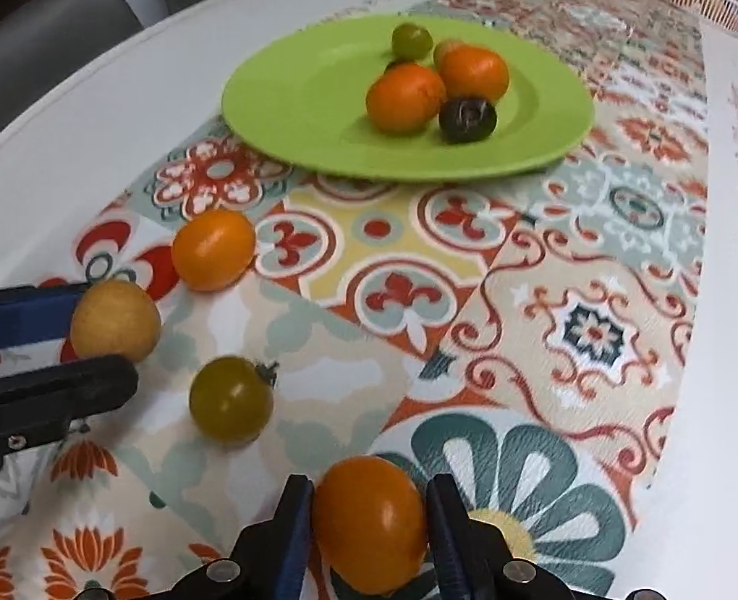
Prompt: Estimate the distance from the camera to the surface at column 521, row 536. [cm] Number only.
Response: 11.6

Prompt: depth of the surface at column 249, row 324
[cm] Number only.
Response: 16.6

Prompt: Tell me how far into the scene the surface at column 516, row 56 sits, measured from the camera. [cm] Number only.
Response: 26.6

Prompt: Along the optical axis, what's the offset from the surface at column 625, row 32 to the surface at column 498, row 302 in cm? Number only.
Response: -20.9

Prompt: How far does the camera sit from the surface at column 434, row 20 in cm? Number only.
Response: 29.8

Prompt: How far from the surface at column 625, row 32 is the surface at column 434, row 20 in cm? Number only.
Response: 26.1

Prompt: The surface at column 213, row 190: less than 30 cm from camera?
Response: Yes

